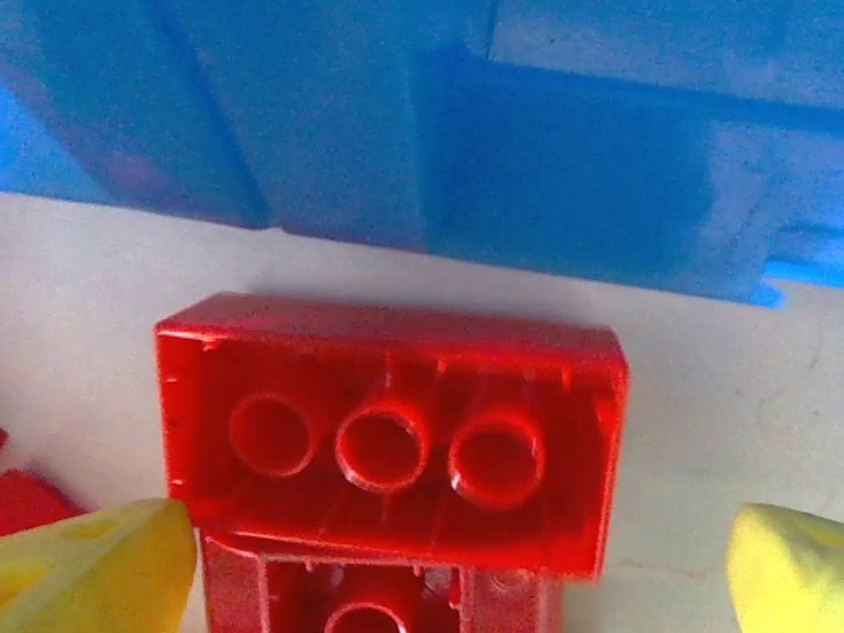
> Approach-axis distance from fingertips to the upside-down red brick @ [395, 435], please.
0.5 centimeters.
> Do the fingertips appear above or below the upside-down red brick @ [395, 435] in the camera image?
Below.
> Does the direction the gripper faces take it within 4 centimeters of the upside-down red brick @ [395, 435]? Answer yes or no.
Yes.
